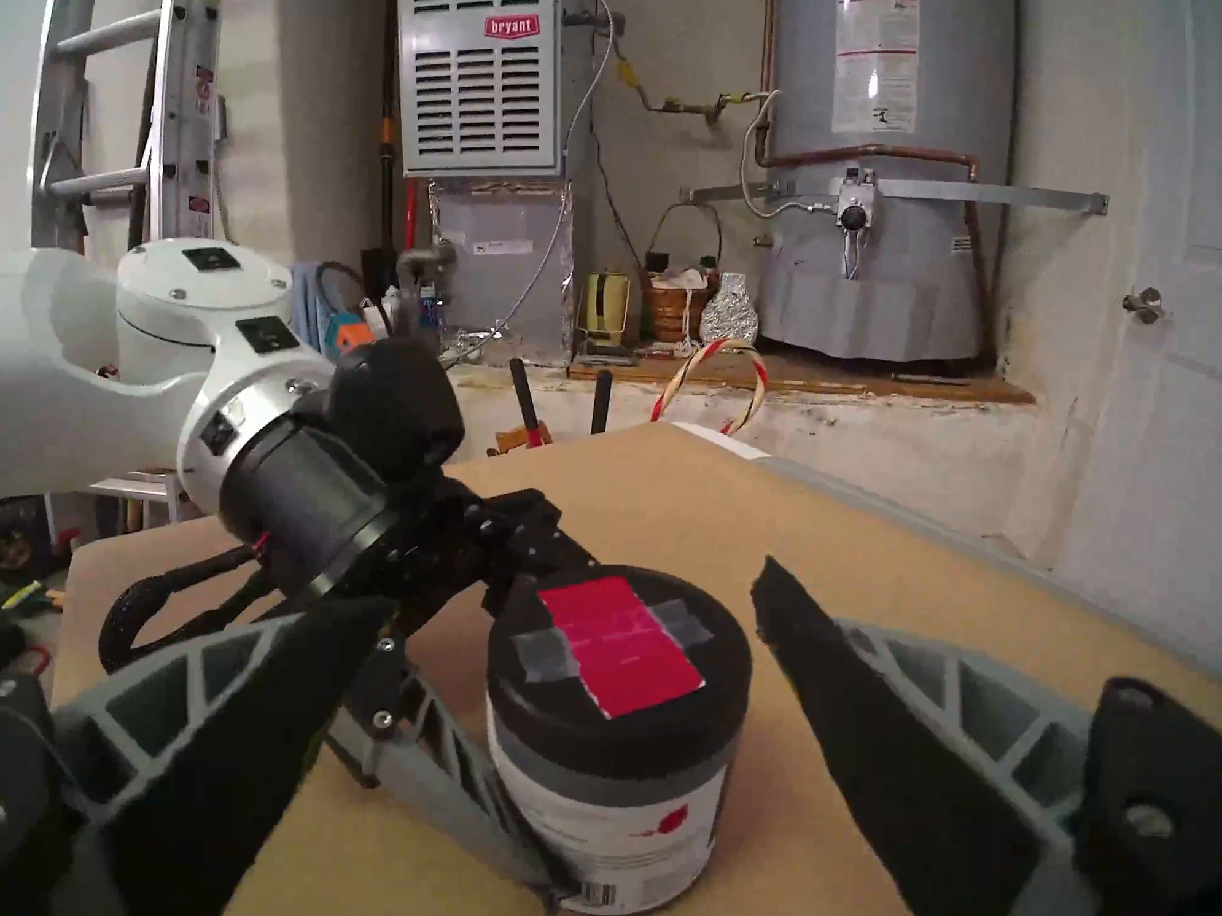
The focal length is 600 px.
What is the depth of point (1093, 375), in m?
1.13
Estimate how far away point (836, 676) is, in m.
0.09
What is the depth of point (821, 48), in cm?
129.6
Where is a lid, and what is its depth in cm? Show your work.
Position in the image: (616, 652)
Edge pixels: (488, 658), (749, 687)
Span in pixels = sqrt((749 - 488)^2 + (687 - 658)^2) = 263 px
True span: about 6.7 cm
Distance = focal length * true span / span in pixels = 600 * 6.7 / 263 = 15.3 cm
